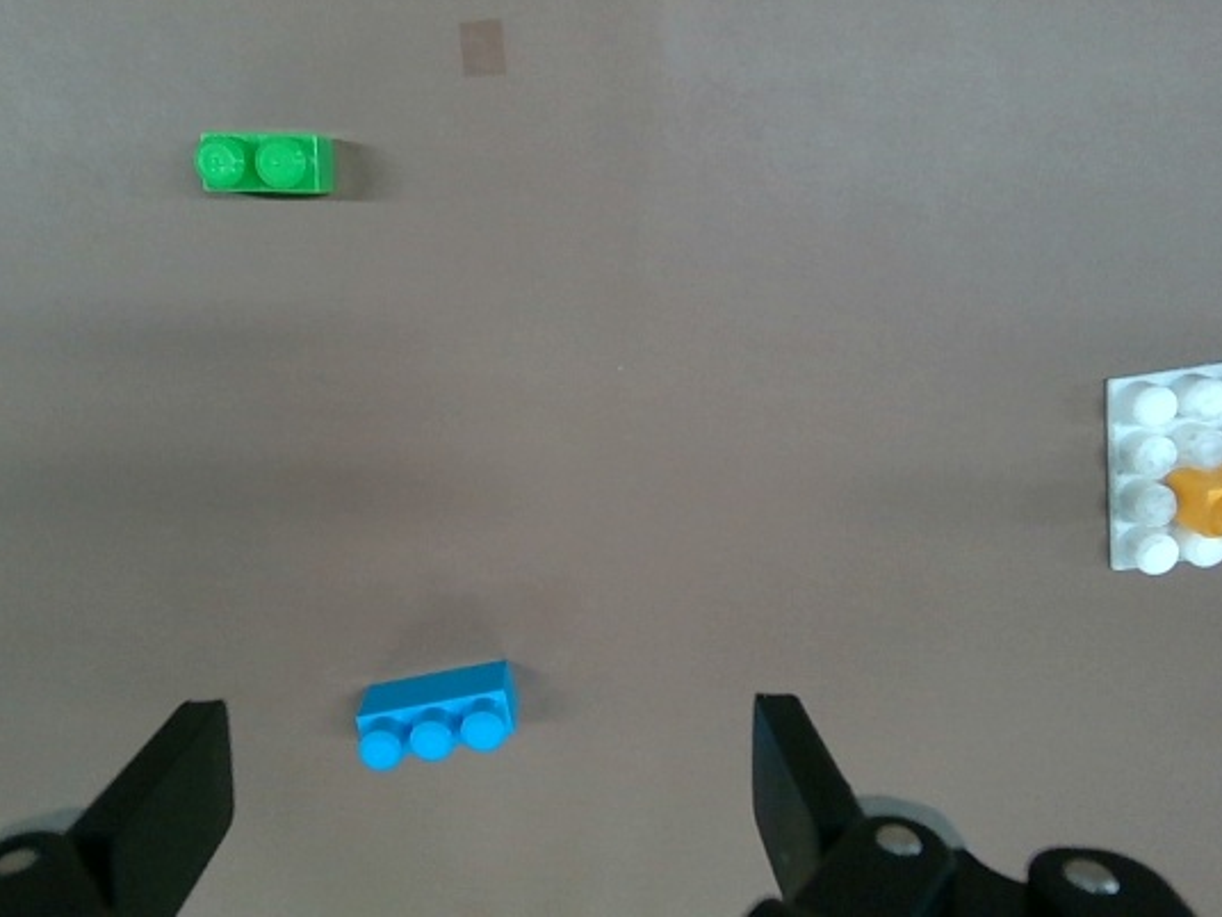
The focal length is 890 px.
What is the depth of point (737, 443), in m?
0.545
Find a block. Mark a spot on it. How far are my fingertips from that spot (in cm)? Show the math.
Where the fingertips would meet: pixel (496, 713), depth ≈ 16.4 cm
Block: pixel (432, 712), depth ≈ 54.3 cm
Ahead = object depth − fingertip depth = 54.3 − 16.4 = 37.9 cm
Right of the fingertips ≈ -6.4 cm
Down from the fingertips ≈ 14.3 cm
Total distance = √(ahead² + right² + down²) = √(37.9² + (-6.4)² + 14.3²) = 41.0 cm
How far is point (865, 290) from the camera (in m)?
0.527
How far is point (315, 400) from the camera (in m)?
0.536
